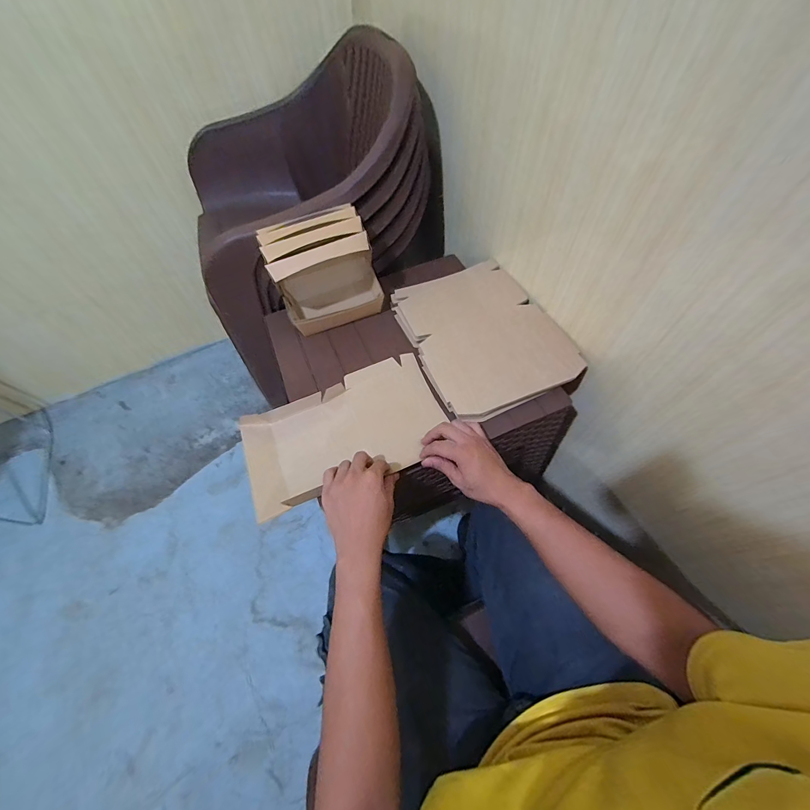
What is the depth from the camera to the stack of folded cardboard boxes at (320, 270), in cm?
67.5
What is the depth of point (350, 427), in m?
0.572
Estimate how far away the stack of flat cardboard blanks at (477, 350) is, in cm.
66.2
